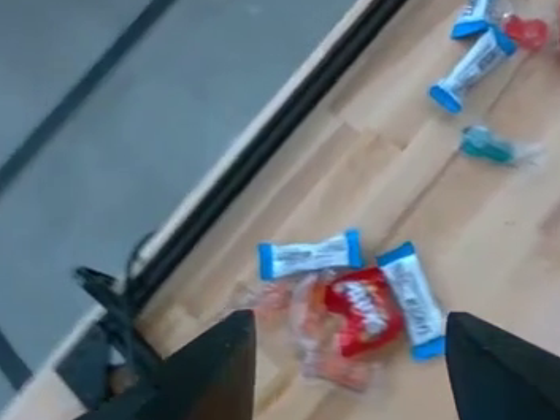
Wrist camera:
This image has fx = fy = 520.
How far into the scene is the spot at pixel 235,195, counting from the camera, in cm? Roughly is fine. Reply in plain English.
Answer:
The distance between the camera and the spot at pixel 235,195 comes out to 50 centimetres.
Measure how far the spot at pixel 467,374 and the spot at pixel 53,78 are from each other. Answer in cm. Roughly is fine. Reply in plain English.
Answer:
The distance separating the spot at pixel 467,374 and the spot at pixel 53,78 is roughly 193 centimetres.
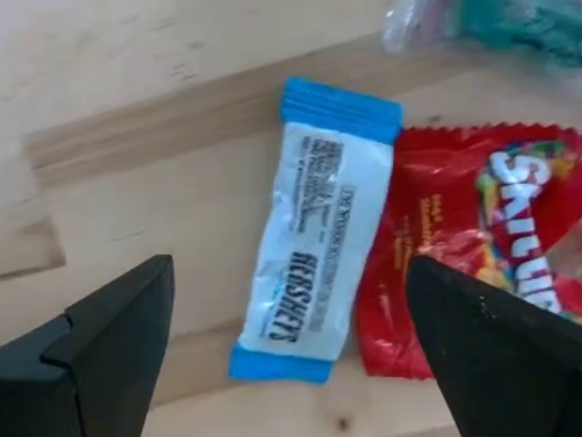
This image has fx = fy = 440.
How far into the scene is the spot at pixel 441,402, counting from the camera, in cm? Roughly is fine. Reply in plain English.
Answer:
The distance between the camera and the spot at pixel 441,402 comes out to 15 centimetres.
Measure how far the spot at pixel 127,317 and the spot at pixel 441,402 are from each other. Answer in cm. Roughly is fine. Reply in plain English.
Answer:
The distance separating the spot at pixel 127,317 and the spot at pixel 441,402 is roughly 12 centimetres.
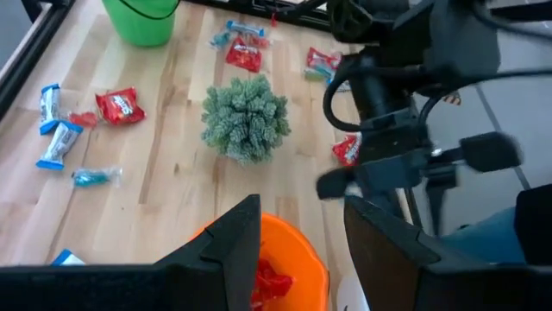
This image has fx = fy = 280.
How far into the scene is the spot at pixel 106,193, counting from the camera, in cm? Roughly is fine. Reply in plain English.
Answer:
The distance between the camera and the spot at pixel 106,193 comes out to 43 centimetres.
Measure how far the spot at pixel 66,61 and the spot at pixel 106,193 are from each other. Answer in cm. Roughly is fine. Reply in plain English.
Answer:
The distance separating the spot at pixel 66,61 and the spot at pixel 106,193 is roughly 29 centimetres.
